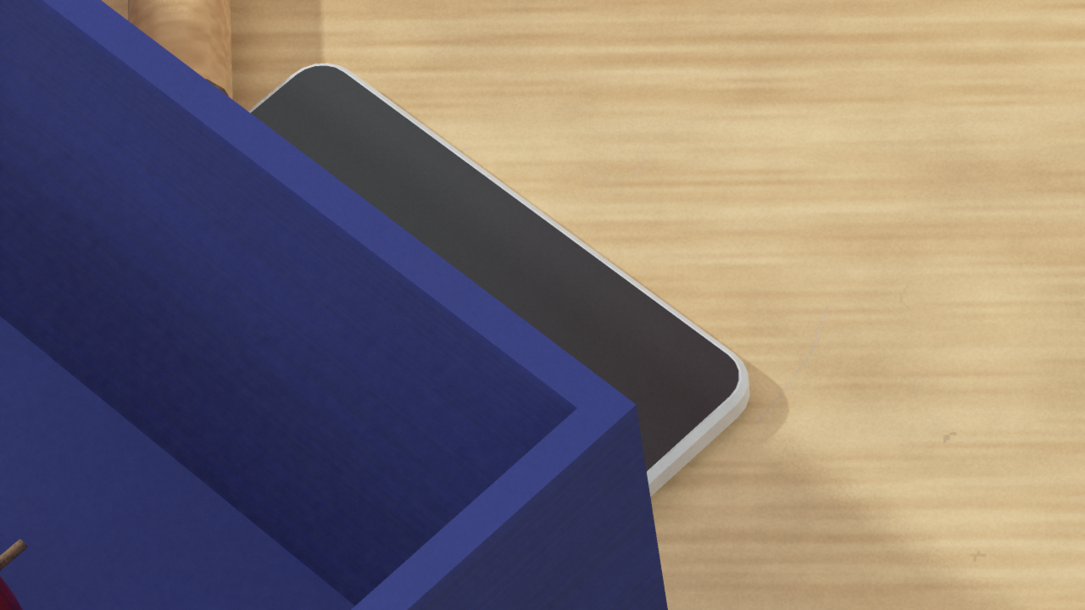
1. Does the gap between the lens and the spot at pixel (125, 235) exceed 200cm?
no
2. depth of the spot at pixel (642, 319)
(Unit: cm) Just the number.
108.1
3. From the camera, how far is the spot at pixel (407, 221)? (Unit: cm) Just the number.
110.5
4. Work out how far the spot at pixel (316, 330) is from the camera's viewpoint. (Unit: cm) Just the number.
95.0
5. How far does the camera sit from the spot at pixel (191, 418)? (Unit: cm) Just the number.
104.9
